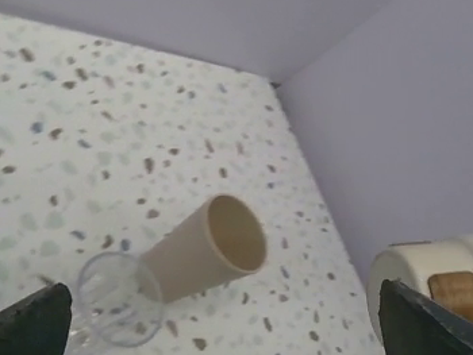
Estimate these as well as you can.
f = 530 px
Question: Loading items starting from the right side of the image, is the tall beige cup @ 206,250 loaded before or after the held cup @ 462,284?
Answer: After

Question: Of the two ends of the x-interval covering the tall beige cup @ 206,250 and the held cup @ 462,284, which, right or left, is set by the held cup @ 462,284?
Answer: Right

